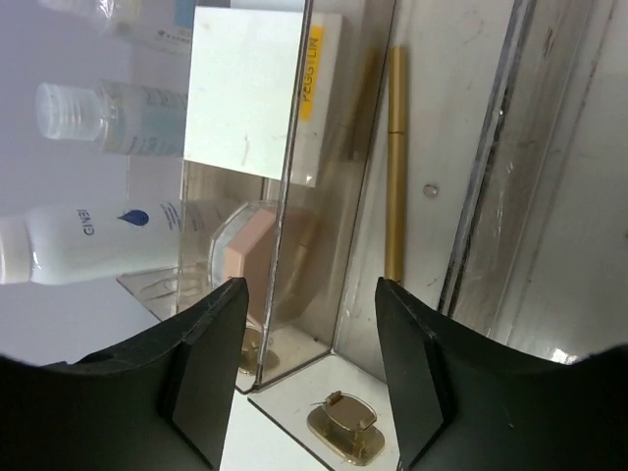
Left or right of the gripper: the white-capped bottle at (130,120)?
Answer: Left.
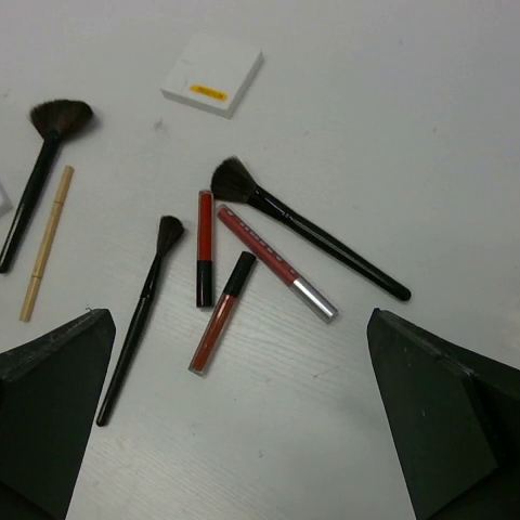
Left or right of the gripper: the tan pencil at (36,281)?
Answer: Left.
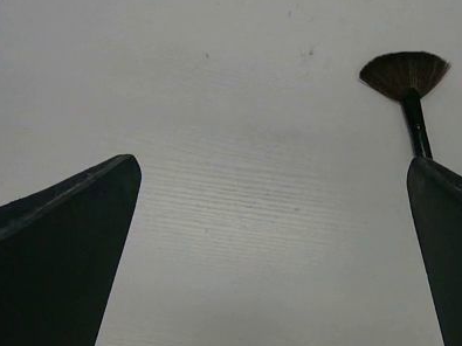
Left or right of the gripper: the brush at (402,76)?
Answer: Right.
